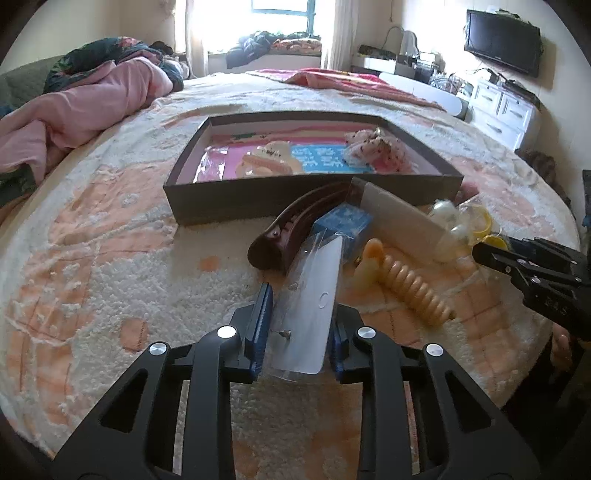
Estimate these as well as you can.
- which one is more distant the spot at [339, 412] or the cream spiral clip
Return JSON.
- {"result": "cream spiral clip"}
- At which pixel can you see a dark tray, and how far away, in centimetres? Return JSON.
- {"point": [258, 201], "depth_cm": 18}
